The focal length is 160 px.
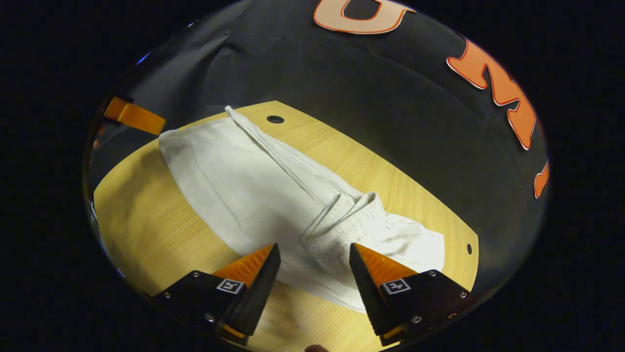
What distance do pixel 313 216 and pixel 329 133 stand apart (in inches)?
14.15

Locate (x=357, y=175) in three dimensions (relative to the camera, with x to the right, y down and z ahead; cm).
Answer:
(11.2, -1.2, 39.1)

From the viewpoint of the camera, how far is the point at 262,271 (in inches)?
3.63

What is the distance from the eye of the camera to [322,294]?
15.1 centimetres

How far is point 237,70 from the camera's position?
0.445m

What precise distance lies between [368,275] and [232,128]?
38.8cm

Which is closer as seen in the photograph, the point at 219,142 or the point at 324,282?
the point at 324,282

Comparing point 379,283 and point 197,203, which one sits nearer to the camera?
point 379,283

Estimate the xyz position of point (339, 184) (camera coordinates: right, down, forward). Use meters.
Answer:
(0.049, 0.011, 0.305)

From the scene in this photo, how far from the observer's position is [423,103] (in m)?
0.286

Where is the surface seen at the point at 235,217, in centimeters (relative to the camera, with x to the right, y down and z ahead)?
(-11.0, 5.9, 19.3)

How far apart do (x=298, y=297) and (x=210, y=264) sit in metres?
0.121

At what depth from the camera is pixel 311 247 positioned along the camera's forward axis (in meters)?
0.182

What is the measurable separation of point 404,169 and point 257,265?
1.723 feet

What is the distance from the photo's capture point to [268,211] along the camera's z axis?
0.710ft

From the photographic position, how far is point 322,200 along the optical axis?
0.863 feet

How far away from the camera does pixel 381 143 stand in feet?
1.519

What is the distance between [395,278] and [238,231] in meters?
0.188

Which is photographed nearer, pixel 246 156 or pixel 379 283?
pixel 379 283

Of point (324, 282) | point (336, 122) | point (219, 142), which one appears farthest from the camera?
point (336, 122)

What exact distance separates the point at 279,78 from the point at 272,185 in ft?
1.661

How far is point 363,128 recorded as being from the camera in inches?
18.20

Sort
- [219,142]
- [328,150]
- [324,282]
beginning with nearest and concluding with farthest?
[324,282], [219,142], [328,150]
